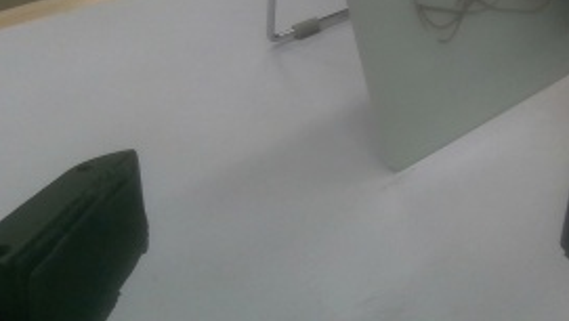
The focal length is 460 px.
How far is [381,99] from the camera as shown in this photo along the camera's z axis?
0.652 ft

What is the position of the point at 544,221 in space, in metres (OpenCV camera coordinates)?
(0.109, 0.025, 0.185)

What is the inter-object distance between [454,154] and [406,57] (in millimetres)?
55

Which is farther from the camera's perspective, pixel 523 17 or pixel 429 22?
pixel 523 17

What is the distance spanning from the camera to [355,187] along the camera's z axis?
21.0 cm

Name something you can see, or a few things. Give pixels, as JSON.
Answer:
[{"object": "wire stand", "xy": [307, 28]}]

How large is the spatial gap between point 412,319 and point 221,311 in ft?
0.230

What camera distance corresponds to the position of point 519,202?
194mm

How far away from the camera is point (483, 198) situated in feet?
0.649

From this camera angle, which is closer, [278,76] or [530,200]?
[530,200]

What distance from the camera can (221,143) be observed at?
0.801 ft

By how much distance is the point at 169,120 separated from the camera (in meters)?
0.264

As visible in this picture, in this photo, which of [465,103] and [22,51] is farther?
[22,51]

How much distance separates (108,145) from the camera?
254 millimetres

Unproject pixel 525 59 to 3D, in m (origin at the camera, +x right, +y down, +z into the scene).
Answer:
(0.130, -0.054, 0.234)

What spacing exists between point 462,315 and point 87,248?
137 millimetres

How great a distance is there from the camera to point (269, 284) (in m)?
0.180

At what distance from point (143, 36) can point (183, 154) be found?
0.147 metres
